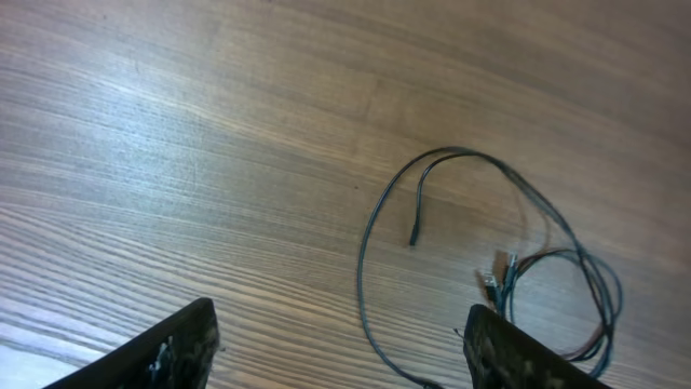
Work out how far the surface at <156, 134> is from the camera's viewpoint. 0.322 meters
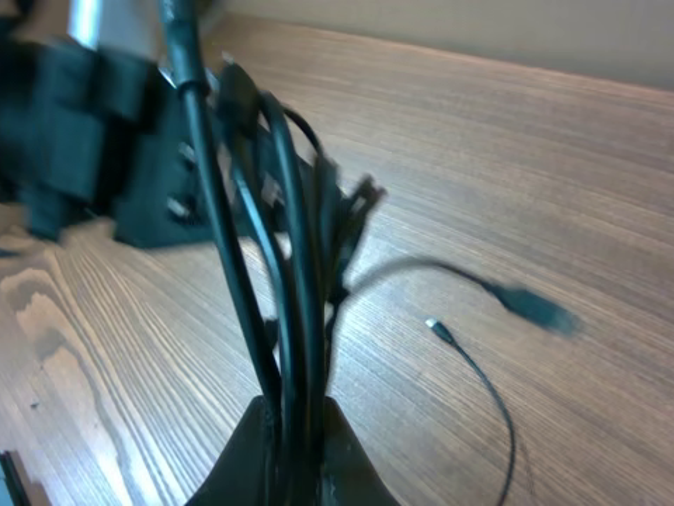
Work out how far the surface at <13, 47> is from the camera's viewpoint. 0.160 meters
